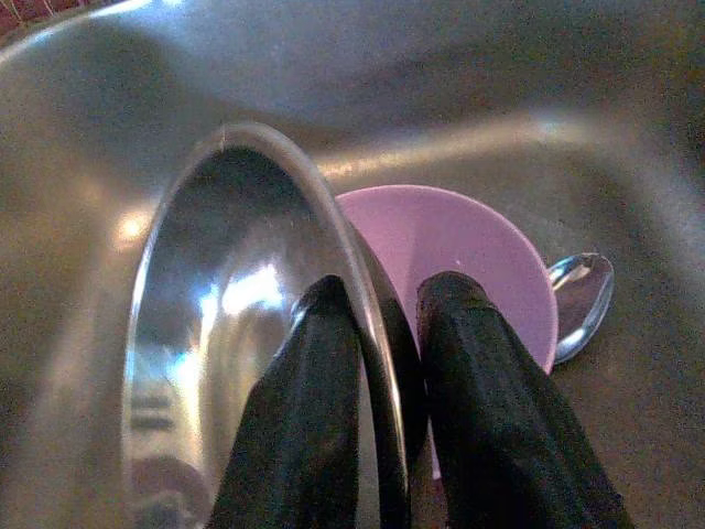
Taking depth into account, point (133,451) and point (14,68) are 0.216 m apart.
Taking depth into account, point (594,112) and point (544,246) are 0.082 m apart.
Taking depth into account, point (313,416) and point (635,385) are 0.208 m apart.
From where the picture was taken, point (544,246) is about 0.259 m away.
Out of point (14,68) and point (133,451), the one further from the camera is point (14,68).
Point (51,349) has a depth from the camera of 0.269 m.
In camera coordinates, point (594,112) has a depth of 0.254 m.
